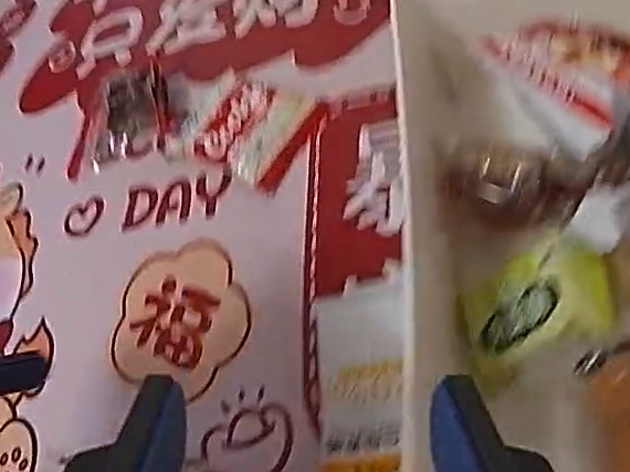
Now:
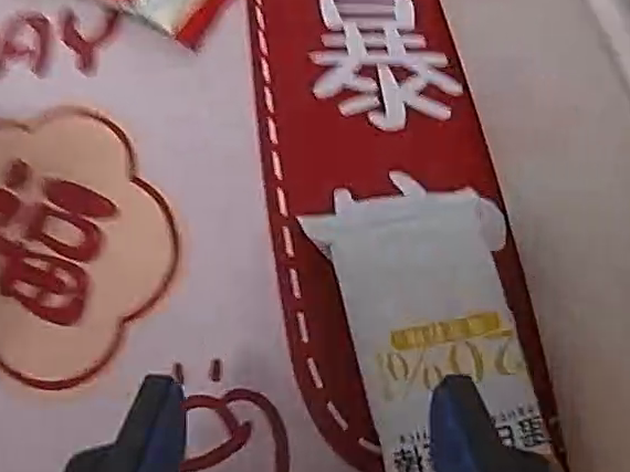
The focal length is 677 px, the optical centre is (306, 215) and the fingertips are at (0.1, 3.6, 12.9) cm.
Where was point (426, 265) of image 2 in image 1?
[366, 329]
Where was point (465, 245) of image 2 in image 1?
[397, 314]
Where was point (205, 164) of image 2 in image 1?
[271, 268]
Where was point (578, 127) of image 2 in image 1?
[434, 237]
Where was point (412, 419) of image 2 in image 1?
[342, 423]
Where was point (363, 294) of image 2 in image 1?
[328, 349]
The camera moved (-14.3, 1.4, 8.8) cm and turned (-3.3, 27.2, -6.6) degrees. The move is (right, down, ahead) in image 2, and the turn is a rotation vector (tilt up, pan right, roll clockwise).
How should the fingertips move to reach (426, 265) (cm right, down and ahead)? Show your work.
Match in image 1: (366, 329)
Lens distortion: small
Corrected for the turn = (366, 329) rotated by (3.3, -27.2, 6.6) degrees = (19, 283)
Parallax in x = 19 - 426 = -407 px
Pixels from centre = 19 - 306 = -287 px
Depth = (focal length × move right - pixels from centre × move ahead) / parallax = (677 × (-14.3) - (-287) × 8.8) / (-407) = (-9681.1 - (-2525.6)) / (-407) = -7155.5 / (-407) = 17.6 cm
Right of the camera = (x - centre x) × depth / focal length = (426 - 306) × 17.6 / 677 = 3.1 cm
Down from the camera = (y - centre y) × depth / focal length = (265 - 215) × 17.6 / 677 = 1.3 cm
From the fingertips = (right, down, depth) - fingertips = (3.1, 1.3, 17.6) - (0.1, 3.6, 12.9) = (3.0, -2.3, 4.7) cm
Would closing now pinch that exact spot? no
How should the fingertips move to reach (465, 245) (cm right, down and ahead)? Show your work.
Match in image 1: (397, 314)
Lens distortion: small
Corrected for the turn = (397, 314) rotated by (3.3, -27.2, 6.6) degrees = (56, 269)
Parallax in x = 56 - 465 = -409 px
Pixels from centre = 56 - 306 = -250 px
Depth = (focal length × move right - pixels from centre × move ahead) / parallax = (677 × (-14.3) - (-250) × 8.8) / (-409) = (-9681.1 - (-2200)) / (-409) = -7481.1 / (-409) = 18.3 cm
Right of the camera = (x - centre x) × depth / focal length = (465 - 306) × 18.3 / 677 = 4.3 cm
Down from the camera = (y - centre y) × depth / focal length = (245 - 215) × 18.3 / 677 = 0.8 cm
From the fingertips = (right, down, depth) - fingertips = (4.3, 0.8, 18.3) - (0.1, 3.6, 12.9) = (4.2, -2.8, 5.4) cm
Would closing now pinch that exact spot? no
